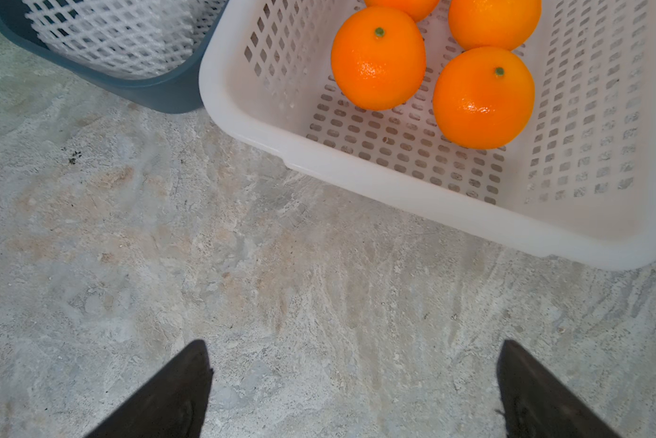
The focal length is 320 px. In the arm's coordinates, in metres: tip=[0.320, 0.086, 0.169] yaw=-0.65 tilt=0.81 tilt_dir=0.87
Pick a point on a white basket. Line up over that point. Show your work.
White basket: pixel (449, 205)
Where the gripper would land: (338, 317)
Offset right in the image ~ 0.054 m
Offset up in the image ~ 0.056 m
Image right, in the arm's axes = (cos(yaw), sin(yaw)) = (cos(-0.65), sin(-0.65)) = (0.796, -0.605)
Image up, in the arm's axes = (-sin(yaw), cos(yaw)) = (0.605, 0.796)
Move = offset right * image right + offset up * image up = 0.054 * (0.796, -0.605) + 0.056 * (0.605, 0.796) = (0.077, 0.012) m
New position = tip + move = (0.320, 0.086) + (0.077, 0.012) = (0.397, 0.098) m
Distance to move = sqrt(0.077**2 + 0.012**2) = 0.078 m
Lined up before the move (within 0.02 m)? 0.078 >= 0.02, so no
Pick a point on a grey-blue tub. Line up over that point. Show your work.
Grey-blue tub: pixel (164, 94)
Where the gripper would land: (338, 317)
Offset right in the image ~ -0.132 m
Offset up in the image ~ 0.146 m
Image right, in the arm's axes = (cos(yaw), sin(yaw)) = (cos(-0.65), sin(-0.65)) = (0.796, -0.605)
Image up, in the arm's axes = (-sin(yaw), cos(yaw)) = (0.605, 0.796)
Move = offset right * image right + offset up * image up = -0.132 * (0.796, -0.605) + 0.146 * (0.605, 0.796) = (-0.017, 0.196) m
New position = tip + move = (0.320, 0.086) + (-0.017, 0.196) = (0.303, 0.282) m
Distance to move = sqrt((-0.017)**2 + 0.196**2) = 0.197 m
Lined up before the move (within 0.02 m)? 0.197 >= 0.02, so no
